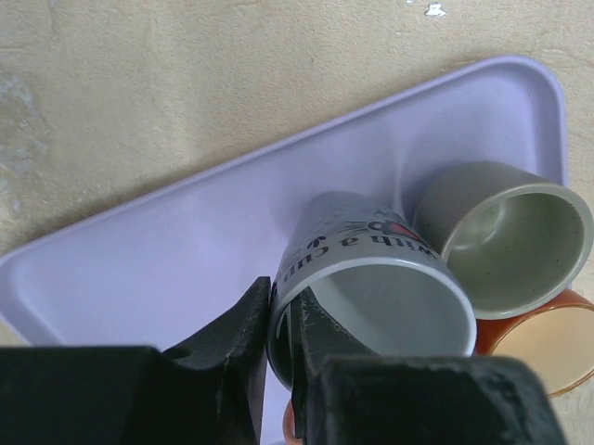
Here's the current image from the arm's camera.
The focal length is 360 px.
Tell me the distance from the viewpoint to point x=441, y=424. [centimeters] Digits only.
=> 3.0
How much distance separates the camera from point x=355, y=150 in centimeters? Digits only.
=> 18.0
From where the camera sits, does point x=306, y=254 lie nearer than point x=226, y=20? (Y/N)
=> Y.
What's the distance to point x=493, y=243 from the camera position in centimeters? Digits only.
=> 19.5
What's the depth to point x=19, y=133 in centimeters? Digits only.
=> 16.8
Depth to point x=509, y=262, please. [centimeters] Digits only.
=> 18.3
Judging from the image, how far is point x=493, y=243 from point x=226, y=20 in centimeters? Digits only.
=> 17.3
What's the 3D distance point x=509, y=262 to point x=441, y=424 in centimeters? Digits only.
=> 18.0
